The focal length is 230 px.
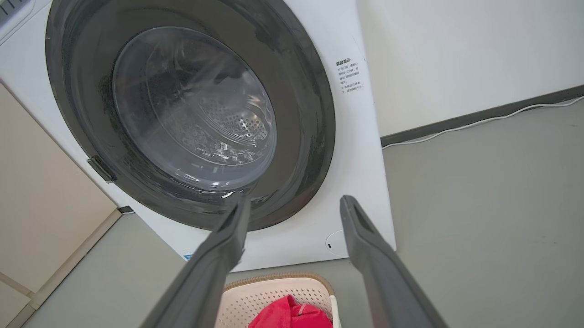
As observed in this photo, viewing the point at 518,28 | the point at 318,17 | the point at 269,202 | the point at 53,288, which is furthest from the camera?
the point at 53,288

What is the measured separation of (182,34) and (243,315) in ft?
1.926

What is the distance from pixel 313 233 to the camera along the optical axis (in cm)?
56.2

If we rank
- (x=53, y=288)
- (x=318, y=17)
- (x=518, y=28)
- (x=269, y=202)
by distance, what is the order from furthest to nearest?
(x=53, y=288) → (x=518, y=28) → (x=269, y=202) → (x=318, y=17)

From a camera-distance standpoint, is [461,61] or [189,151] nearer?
[189,151]

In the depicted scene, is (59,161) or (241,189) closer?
(241,189)

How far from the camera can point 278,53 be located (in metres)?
0.298

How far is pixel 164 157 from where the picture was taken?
480 millimetres

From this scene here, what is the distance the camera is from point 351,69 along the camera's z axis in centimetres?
32.7

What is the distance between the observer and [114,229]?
1.404 metres

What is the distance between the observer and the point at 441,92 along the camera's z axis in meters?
0.897

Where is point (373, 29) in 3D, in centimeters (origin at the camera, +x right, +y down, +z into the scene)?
(29.4, -55.4, 79.4)

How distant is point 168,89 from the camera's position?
1.368 ft

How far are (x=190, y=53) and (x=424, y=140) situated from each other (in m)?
0.984

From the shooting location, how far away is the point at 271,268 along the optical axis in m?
0.689

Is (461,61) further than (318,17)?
Yes

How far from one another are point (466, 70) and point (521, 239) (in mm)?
663

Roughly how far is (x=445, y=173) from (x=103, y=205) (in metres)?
1.931

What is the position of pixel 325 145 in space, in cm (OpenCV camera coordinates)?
(5.2, -6.0, 35.9)

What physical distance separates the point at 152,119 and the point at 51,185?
52.85 inches

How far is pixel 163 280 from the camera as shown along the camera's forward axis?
0.848 metres

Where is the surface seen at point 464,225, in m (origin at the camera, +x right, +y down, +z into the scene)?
(0.470, 0.117, 0.602)

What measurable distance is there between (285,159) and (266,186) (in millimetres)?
78
